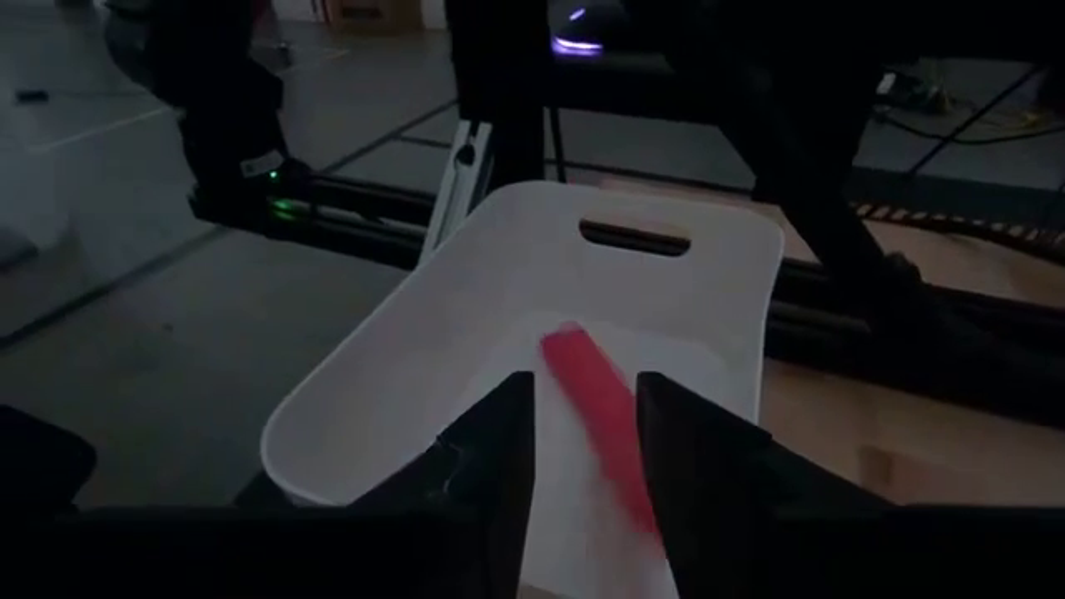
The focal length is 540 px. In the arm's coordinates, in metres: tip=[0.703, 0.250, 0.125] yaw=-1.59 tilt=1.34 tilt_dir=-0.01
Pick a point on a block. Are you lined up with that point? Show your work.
Block: at (598, 418)
Where the gripper would land if it went straight down: below the image
Offset right in the image ≈ 0.010 m
Offset up in the image ≈ 0.088 m
Image right, in the arm's axes = (cos(yaw), sin(yaw)) = (cos(-1.59), sin(-1.59)) = (-0.019, -1.000)
Image up, in the arm's axes = (-sin(yaw), cos(yaw)) = (1.000, -0.019)
Move = offset right · image right + offset up · image up = 0.010 · (-0.019, -1.000) + 0.088 · (1.000, -0.019) = (0.088, -0.012) m
New position = tip + move = (0.703, 0.250) + (0.088, -0.012) = (0.791, 0.238) m
Distance to move = √(0.088² + (-0.012)²) = 0.089 m
Lined up (within 0.02 m)? 0.089 ≥ 0.02, so no
